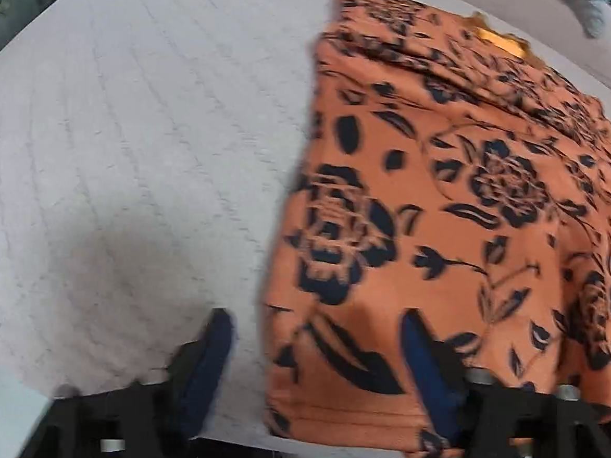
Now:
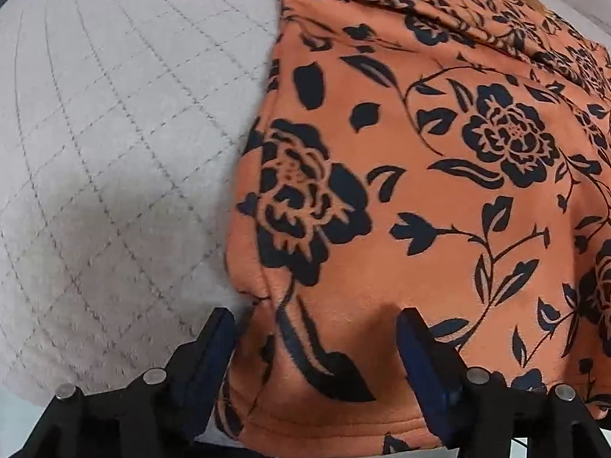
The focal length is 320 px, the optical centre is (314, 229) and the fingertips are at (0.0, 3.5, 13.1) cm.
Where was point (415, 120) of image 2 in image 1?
[432, 169]
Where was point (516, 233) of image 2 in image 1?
[511, 265]
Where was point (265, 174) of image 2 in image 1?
[308, 212]
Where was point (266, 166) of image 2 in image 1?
[309, 206]
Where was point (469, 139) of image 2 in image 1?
[474, 187]
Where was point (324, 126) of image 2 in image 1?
[362, 169]
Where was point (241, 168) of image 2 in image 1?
[289, 205]
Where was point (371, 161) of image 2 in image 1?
[399, 200]
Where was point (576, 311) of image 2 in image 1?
[565, 333]
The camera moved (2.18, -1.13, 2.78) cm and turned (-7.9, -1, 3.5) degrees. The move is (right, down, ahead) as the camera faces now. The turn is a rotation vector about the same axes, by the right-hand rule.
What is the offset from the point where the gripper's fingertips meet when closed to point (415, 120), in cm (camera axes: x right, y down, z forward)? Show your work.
In image 1: (432, 169)
Lens distortion: small
Without the rotation = (432, 169) rotated by (7.9, 1, -3.5) degrees = (438, 114)
Shift in x = 438 - 415 = 23 px
Pixels from centre = 438 - 314 = 124 px
Depth = (focal length · move right - pixels from centre · move ahead) / shift = (320 · 2.18 - 124 · 2.78) / 23 = (697.6 - 344.72) / 23 = 352.88 / 23 = 15.3 cm
Right of the camera ≈ 5.2 cm
Down from the camera ≈ -5.7 cm
Offset = (right, down, depth) - fingertips = (5.2, -5.7, 15.3) - (0.0, 3.5, 13.1) = (5.2, -9.2, 2.2) cm
Would the fingertips close on that exact spot? no
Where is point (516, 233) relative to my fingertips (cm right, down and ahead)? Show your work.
In image 1: (511, 265)
Lens distortion: too large to triangulate
Depth ≈ 14.7 cm
Right of the camera ≈ 10.8 cm
Down from the camera ≈ 0.2 cm
Offset = (right, down, depth) - fingertips = (10.8, 0.2, 14.7) - (0.0, 3.5, 13.1) = (10.8, -3.3, 1.6) cm
Would the fingertips close on that exact spot? no
